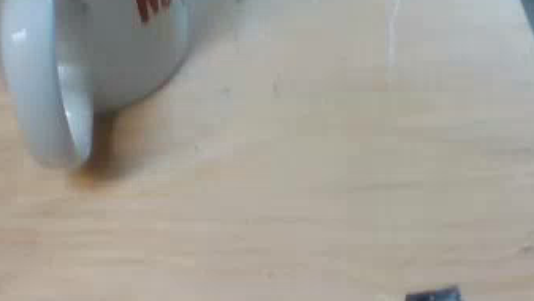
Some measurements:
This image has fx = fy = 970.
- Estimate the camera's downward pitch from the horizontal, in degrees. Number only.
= 54
